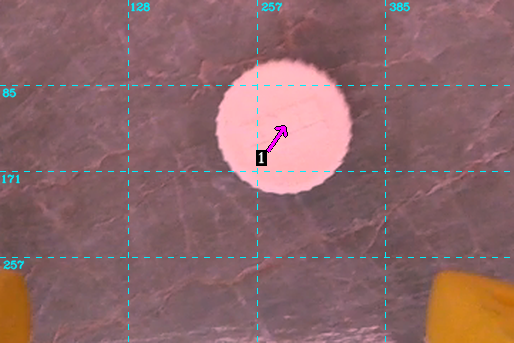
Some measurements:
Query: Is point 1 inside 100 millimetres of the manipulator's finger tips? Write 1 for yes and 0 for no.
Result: 1
